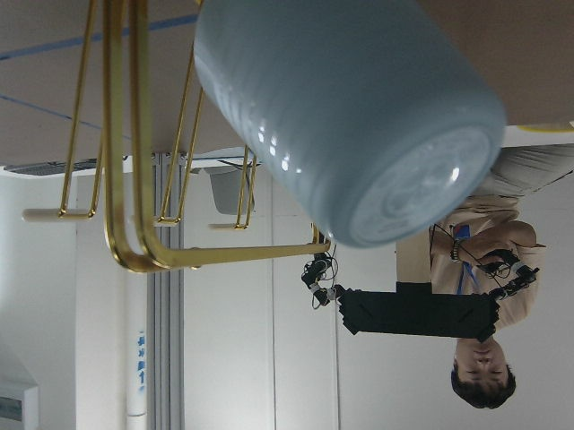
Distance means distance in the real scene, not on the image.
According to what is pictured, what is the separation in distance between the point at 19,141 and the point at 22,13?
0.453 metres

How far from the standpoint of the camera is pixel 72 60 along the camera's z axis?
0.375m

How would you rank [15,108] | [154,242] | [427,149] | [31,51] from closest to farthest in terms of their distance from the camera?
[154,242] < [427,149] < [31,51] < [15,108]

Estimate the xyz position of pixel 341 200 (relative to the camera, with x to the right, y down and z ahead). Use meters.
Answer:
(0.019, -0.006, 0.148)

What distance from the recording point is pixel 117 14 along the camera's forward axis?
131mm

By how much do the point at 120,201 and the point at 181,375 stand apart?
0.707 metres

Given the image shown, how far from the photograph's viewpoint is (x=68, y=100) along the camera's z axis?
1.586 ft

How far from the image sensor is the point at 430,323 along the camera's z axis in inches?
46.61

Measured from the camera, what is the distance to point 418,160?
0.145m

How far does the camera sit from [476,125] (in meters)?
0.145

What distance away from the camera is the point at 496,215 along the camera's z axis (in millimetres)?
1538

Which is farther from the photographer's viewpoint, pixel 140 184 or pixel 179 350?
pixel 179 350

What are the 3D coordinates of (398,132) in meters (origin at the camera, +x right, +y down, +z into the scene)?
(0.036, -0.027, 0.135)

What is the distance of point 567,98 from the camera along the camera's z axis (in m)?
0.481

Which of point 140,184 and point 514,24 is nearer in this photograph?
point 140,184

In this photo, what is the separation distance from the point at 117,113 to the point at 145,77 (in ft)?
0.046

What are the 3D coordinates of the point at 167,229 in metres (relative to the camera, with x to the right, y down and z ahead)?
(-0.216, 0.024, 0.751)

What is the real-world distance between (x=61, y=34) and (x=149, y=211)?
0.286 metres

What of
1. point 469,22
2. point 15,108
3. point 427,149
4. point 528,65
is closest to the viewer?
point 427,149

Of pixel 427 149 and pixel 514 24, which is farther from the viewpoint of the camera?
pixel 514 24

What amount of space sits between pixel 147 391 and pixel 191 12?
0.667 m

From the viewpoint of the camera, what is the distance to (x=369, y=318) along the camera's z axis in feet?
4.058
